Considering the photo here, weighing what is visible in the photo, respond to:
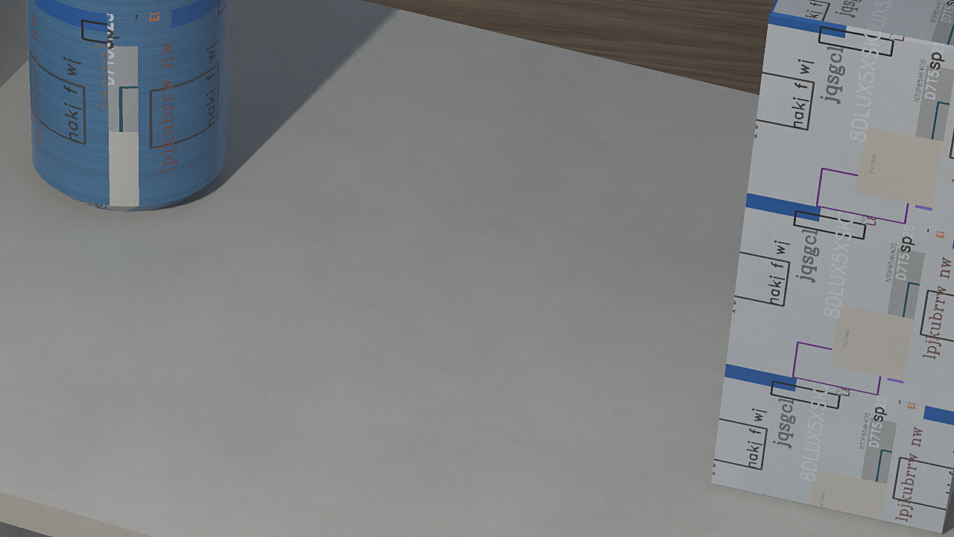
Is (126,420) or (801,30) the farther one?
(126,420)

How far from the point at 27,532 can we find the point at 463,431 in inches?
12.86

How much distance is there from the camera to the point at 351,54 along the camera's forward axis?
113.7cm

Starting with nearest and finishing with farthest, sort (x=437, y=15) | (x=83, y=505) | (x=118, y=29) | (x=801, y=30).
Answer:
1. (x=801, y=30)
2. (x=83, y=505)
3. (x=118, y=29)
4. (x=437, y=15)

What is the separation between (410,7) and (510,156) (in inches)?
86.01

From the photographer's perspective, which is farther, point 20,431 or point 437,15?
point 437,15

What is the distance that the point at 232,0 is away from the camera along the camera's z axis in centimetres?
116.4

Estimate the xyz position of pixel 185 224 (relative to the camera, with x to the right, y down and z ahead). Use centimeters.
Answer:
(-9.6, -1.4, 104.1)

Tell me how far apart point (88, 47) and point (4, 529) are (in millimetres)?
272

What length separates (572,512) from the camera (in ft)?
3.045

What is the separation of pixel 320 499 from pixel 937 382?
7.22 inches

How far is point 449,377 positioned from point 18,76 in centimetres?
22.7

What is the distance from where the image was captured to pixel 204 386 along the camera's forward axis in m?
0.969

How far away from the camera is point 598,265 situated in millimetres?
1035

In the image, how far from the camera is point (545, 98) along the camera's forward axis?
1.119m

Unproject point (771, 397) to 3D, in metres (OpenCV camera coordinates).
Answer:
(0.086, 0.038, 0.919)

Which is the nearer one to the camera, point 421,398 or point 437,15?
point 421,398

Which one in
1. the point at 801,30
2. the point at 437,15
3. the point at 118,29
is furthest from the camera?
the point at 437,15

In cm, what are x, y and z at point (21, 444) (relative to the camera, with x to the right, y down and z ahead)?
(-13.6, 5.3, 94.1)

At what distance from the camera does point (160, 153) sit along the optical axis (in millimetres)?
1028

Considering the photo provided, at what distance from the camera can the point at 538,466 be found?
0.945 metres

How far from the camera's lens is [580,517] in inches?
36.47

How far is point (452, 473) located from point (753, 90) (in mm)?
2250
